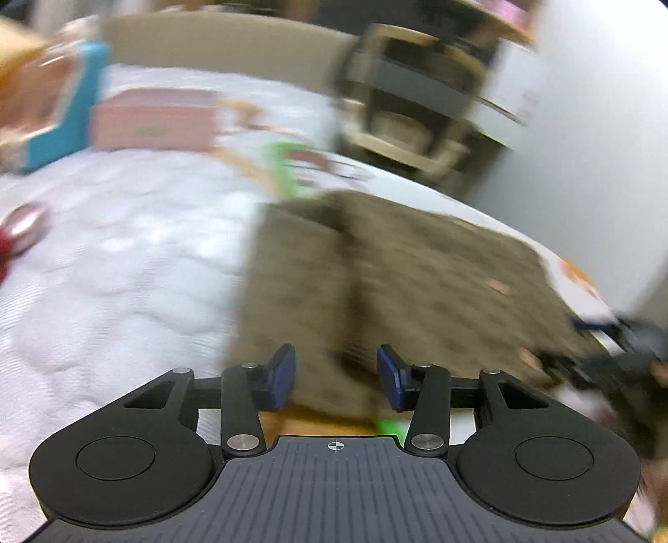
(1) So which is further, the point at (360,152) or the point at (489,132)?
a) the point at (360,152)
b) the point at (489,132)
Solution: b)
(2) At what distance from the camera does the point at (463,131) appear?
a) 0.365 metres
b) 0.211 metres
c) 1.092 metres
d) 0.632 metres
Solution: c)
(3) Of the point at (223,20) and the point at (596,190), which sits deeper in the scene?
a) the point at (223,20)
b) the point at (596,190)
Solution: a)
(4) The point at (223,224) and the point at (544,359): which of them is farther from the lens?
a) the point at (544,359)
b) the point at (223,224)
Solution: b)
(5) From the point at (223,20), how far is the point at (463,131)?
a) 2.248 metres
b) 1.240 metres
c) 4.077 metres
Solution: b)
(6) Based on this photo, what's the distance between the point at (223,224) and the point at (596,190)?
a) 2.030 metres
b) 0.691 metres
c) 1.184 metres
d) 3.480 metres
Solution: c)
